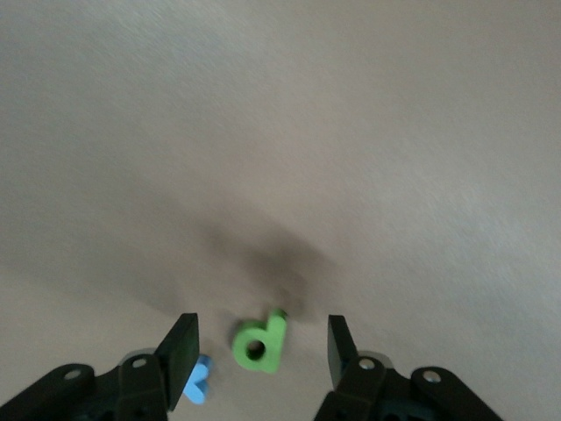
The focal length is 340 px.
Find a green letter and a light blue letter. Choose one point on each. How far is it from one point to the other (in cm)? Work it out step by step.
Green letter: pixel (260, 342), depth ≈ 17.9 cm
Light blue letter: pixel (197, 386), depth ≈ 17.9 cm
Difference in the image plane ≈ 4.1 cm
Depth difference = 17.9 − 17.9 = 0.0 cm
Straight-line distance = √(difference in the image plane² + depth difference²) = √(4.1² + 0.0²) = 4.1 cm
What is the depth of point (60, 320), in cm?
17.9
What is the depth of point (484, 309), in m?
0.172
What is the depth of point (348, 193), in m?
0.162
